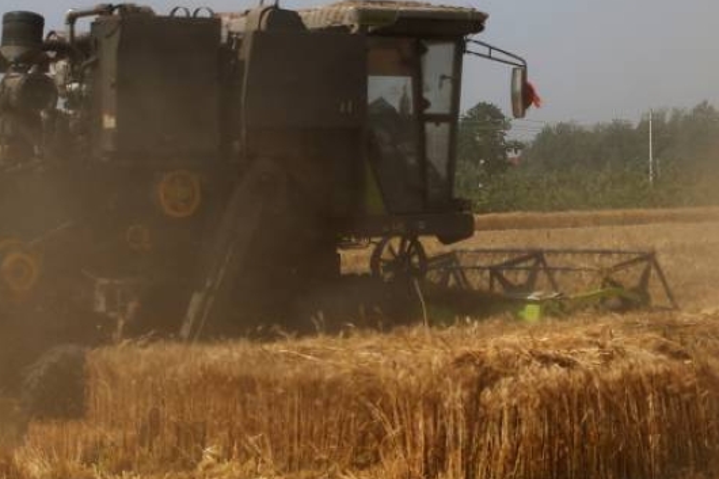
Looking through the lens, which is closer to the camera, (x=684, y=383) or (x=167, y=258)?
(x=684, y=383)

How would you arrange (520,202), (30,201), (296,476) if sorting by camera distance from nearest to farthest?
(296,476)
(30,201)
(520,202)

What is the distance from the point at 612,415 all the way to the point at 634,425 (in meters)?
0.15

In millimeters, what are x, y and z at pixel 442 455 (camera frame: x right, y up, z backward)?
(452, -1165, -7976)

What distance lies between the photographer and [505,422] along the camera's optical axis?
7.84 meters

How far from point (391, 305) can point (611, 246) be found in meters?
11.2

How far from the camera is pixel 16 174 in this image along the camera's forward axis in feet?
34.4

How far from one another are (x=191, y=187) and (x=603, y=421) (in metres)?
3.91

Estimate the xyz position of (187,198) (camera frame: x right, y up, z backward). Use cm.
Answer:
(-124, 30, -1068)

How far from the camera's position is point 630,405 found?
8163 millimetres

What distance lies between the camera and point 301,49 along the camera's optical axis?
1074 centimetres

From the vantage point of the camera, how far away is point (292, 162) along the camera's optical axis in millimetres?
10924

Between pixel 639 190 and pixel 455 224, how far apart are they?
31.4 m

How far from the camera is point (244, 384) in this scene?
8.56m

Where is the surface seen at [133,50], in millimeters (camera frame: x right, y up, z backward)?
(-1593, 1331, -10358)

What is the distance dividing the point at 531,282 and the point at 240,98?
3.56m

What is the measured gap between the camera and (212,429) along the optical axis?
28.5ft

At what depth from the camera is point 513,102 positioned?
11320mm

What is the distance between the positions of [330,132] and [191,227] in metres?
1.27

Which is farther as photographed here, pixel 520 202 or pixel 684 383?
pixel 520 202

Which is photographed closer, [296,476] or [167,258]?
[296,476]

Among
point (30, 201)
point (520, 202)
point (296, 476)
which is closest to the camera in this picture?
point (296, 476)

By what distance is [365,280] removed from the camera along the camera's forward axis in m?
11.6
